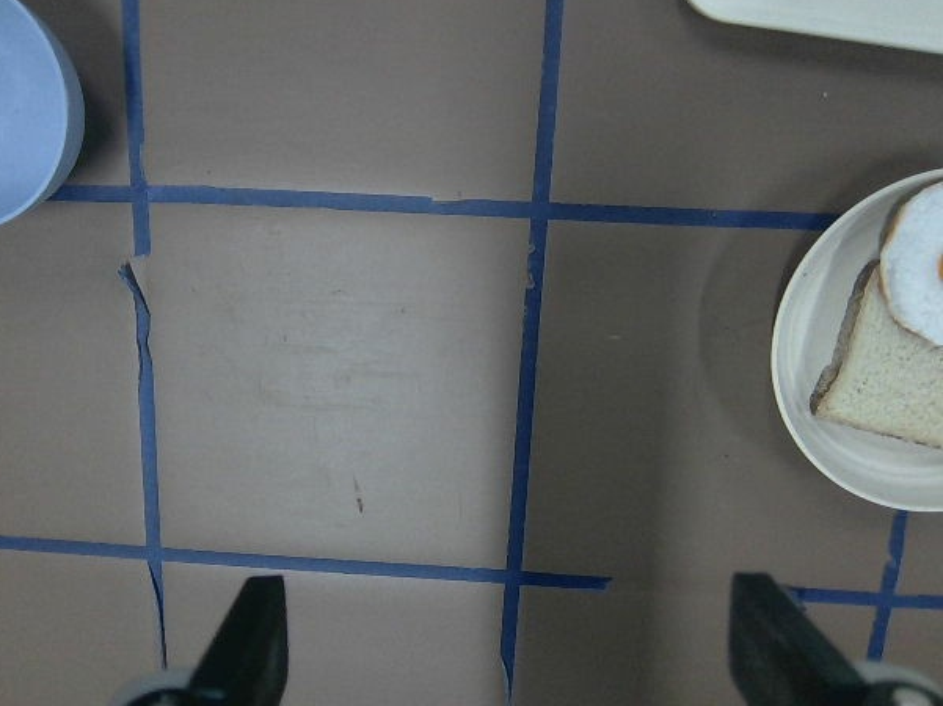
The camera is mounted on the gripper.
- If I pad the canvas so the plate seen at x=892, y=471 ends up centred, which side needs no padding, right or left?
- Left
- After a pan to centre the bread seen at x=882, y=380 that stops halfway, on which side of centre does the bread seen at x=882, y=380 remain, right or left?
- Right
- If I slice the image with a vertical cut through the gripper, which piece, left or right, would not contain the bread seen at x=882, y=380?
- Left
